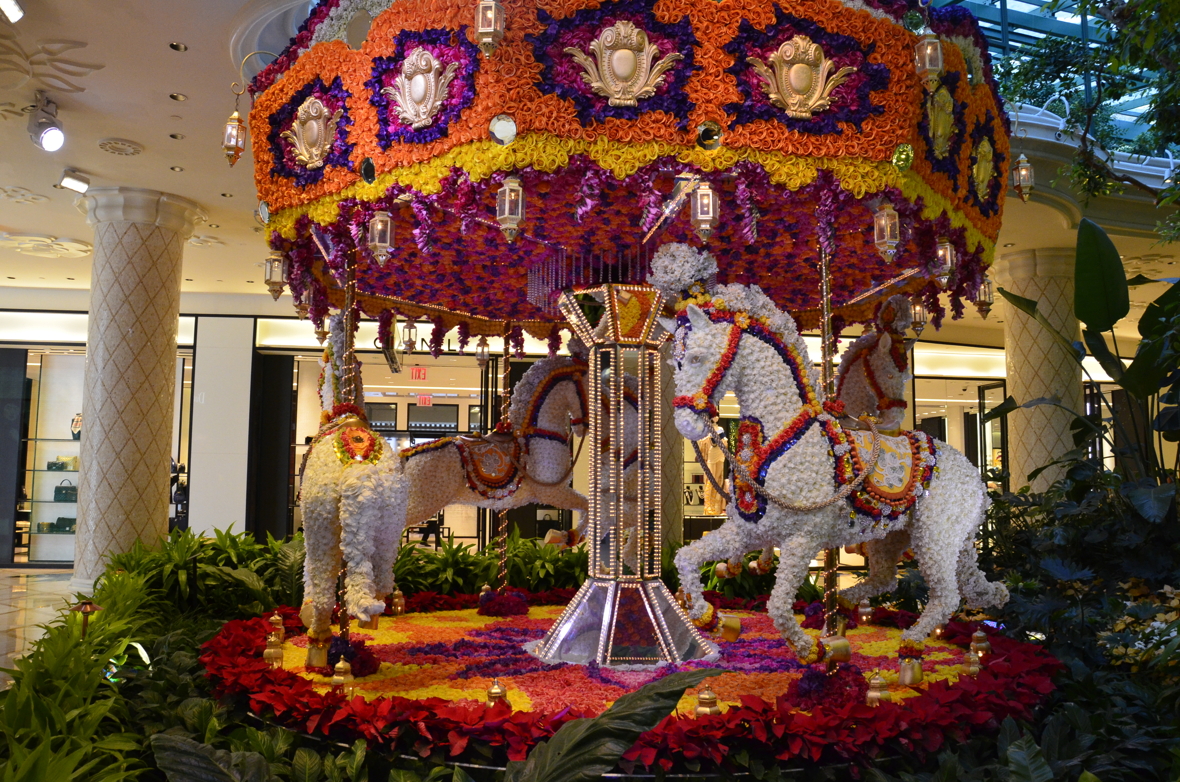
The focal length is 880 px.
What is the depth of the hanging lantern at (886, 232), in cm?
453.2
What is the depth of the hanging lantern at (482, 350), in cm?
915.2
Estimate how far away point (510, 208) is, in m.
4.142
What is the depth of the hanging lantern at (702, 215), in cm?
418.6
